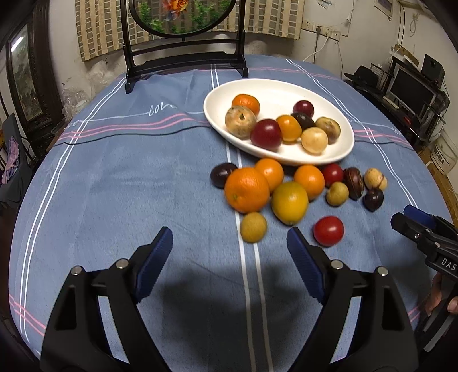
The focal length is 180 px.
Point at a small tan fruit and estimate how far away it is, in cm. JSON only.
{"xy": [253, 227], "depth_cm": 14.8}
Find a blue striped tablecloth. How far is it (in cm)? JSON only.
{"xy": [128, 177], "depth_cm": 20.0}
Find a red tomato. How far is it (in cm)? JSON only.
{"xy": [329, 230], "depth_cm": 14.1}
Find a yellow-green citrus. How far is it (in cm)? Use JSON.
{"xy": [289, 202], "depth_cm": 15.3}
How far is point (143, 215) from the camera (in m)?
0.170
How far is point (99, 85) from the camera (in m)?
0.881
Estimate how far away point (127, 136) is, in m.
0.249
